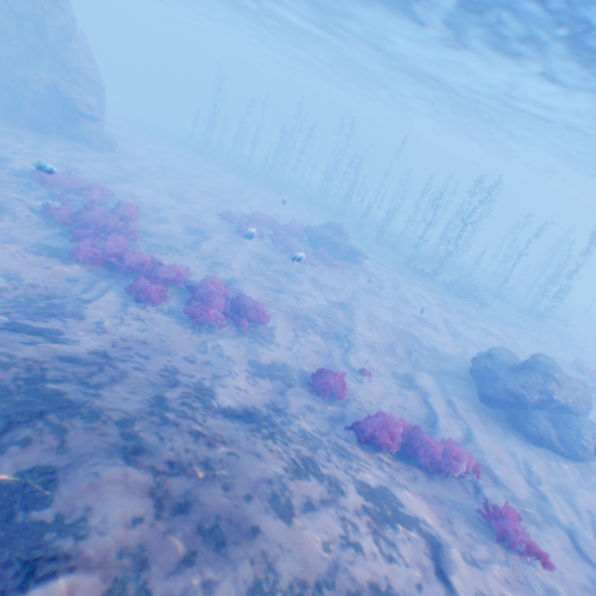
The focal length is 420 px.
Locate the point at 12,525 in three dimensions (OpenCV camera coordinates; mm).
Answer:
(-2567, 2061, 3798)

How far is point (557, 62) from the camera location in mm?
18382

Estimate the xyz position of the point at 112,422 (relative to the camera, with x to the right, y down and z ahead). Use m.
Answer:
(-2.41, 1.65, 5.50)

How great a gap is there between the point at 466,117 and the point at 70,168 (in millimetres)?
34488

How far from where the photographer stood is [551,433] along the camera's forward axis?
42.4ft

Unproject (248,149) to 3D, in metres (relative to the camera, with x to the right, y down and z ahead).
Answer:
(-7.45, -22.79, 66.05)

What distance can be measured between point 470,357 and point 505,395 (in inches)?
121

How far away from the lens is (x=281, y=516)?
5272mm

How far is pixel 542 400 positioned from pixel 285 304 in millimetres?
9662

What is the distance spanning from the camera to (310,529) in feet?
17.4

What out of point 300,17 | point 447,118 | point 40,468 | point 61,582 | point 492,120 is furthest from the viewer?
point 447,118

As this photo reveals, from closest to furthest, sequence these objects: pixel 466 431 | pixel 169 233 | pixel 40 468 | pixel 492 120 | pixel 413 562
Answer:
pixel 40 468 < pixel 413 562 < pixel 466 431 < pixel 169 233 < pixel 492 120

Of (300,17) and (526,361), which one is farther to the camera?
(300,17)

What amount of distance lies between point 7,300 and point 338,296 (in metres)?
12.6

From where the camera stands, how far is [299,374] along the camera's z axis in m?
11.7

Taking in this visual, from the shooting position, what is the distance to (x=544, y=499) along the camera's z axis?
33.5 ft

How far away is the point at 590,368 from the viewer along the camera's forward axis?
75.0 ft

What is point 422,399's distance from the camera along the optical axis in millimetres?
13106

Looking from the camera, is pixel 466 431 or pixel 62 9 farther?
pixel 62 9

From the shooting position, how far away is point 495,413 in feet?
46.3

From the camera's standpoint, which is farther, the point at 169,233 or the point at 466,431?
the point at 169,233

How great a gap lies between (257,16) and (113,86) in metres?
48.7

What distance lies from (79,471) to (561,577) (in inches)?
350
